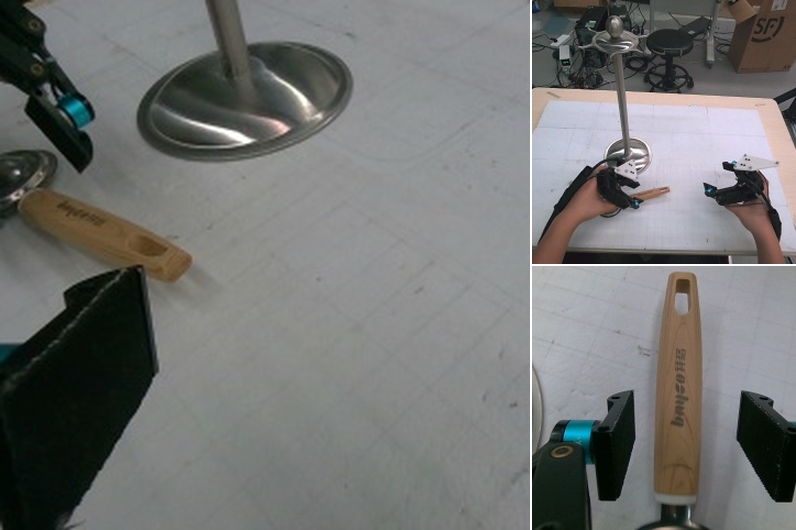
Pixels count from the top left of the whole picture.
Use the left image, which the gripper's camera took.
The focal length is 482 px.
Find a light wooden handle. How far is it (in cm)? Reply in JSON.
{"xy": [104, 234], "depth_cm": 21.4}
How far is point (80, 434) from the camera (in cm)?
6.7
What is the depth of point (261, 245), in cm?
23.3
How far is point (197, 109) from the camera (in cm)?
31.4
